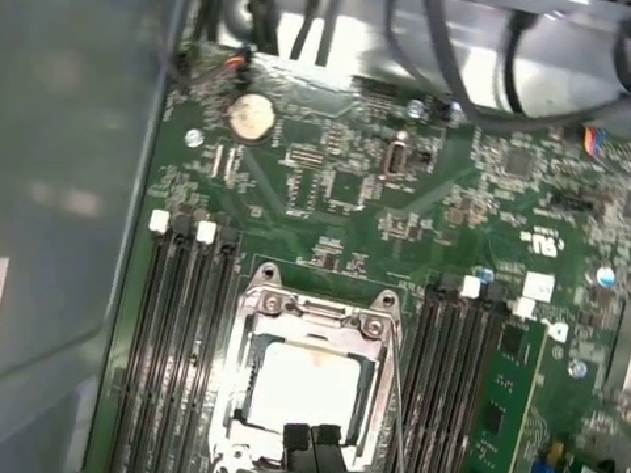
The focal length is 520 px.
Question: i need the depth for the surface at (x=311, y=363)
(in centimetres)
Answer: Around 22.8 centimetres.

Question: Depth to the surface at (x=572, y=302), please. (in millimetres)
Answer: That's 245 millimetres.

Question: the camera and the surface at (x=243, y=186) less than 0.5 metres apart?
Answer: Yes.

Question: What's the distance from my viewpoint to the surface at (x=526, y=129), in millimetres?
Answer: It's about 235 millimetres away.

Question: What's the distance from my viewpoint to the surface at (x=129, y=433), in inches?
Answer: I'd say 9.0 inches.

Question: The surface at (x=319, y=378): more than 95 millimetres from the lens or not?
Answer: Yes.

